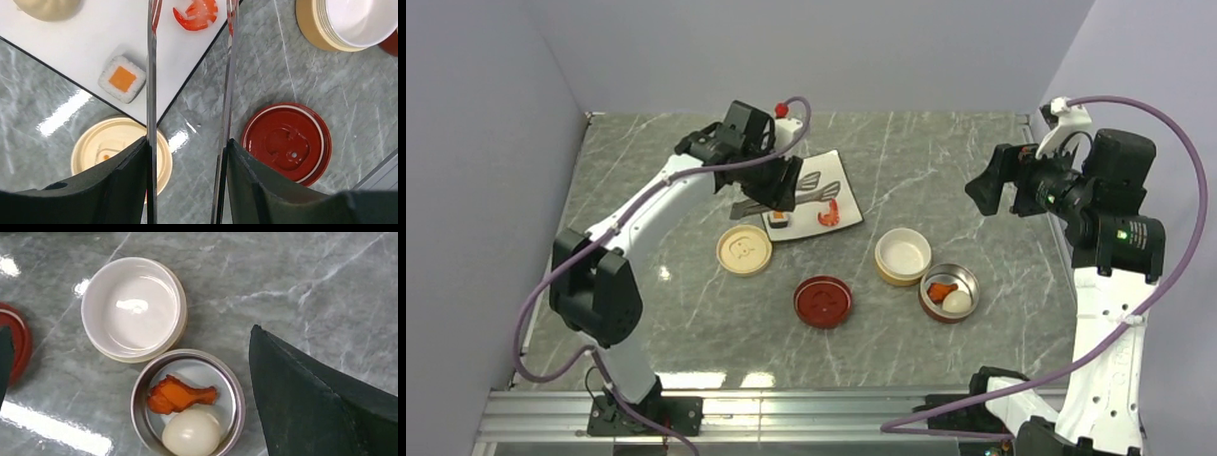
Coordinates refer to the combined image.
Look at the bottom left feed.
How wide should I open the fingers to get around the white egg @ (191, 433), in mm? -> 58 mm.
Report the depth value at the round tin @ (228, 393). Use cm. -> 44 cm.
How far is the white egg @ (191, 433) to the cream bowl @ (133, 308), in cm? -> 15 cm.
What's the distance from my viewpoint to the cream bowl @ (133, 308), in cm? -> 48 cm.
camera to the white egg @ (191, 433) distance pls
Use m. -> 0.41 m.
